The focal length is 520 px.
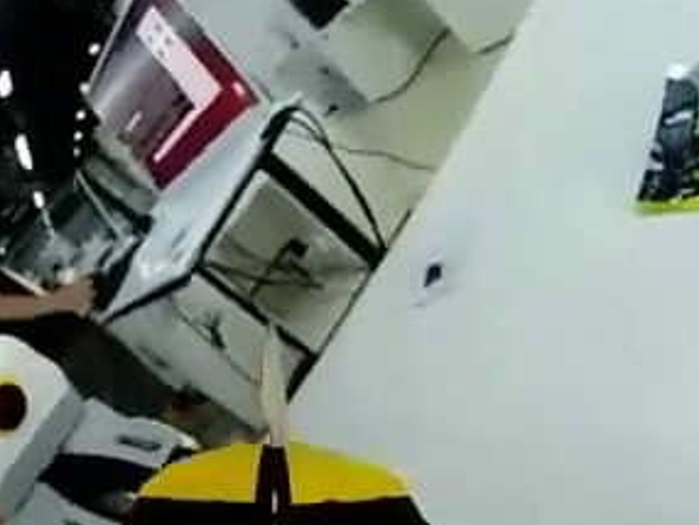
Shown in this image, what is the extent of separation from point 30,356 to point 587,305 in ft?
1.095

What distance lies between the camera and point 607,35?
527mm

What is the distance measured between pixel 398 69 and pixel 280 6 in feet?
4.726

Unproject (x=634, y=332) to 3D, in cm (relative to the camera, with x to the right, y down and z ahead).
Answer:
(17.6, 4.5, 28.4)

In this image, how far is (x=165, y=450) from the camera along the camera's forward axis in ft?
0.761

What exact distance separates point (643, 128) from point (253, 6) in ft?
15.320

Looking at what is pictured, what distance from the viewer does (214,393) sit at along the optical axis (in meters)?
1.885

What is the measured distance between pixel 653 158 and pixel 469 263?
0.626ft

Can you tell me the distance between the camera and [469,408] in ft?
1.147

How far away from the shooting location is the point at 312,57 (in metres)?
4.377

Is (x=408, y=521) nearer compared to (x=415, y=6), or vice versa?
(x=408, y=521)

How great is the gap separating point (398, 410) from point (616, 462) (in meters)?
0.196

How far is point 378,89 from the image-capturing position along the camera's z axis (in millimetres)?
3845

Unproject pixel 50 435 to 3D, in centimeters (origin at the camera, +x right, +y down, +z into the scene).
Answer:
(-14.2, 8.9, 21.4)

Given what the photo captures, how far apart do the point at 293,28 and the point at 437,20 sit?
1.322 m

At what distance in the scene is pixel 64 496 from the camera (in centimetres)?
20.3

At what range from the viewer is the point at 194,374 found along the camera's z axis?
1.849 m

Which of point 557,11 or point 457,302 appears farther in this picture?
point 557,11

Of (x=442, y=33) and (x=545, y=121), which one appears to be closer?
(x=545, y=121)

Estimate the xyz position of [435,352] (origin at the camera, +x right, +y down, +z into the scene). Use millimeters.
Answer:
(71, 74, 421)

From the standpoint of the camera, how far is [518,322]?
14.58 inches

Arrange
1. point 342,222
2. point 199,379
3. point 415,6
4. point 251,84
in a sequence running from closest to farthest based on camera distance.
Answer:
1. point 251,84
2. point 342,222
3. point 199,379
4. point 415,6

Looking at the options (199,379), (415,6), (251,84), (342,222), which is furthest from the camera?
(415,6)
